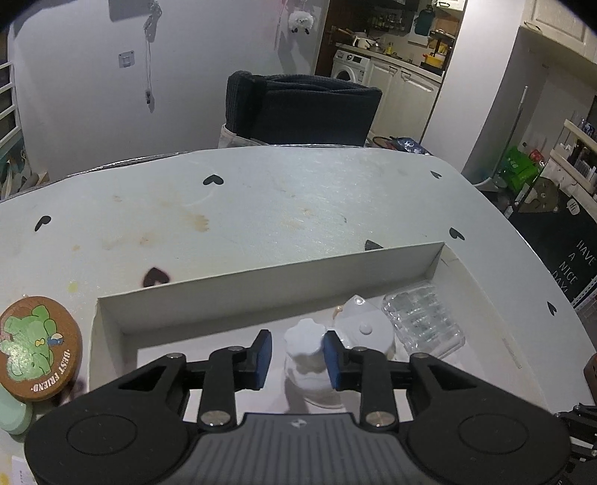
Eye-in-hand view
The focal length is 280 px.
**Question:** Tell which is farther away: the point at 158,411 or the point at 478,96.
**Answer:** point at 478,96

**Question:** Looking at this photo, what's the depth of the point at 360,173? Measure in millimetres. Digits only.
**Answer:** 417

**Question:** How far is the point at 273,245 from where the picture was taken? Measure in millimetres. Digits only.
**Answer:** 284

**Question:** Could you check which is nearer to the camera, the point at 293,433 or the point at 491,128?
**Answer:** point at 293,433

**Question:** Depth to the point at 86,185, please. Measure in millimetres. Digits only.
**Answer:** 309

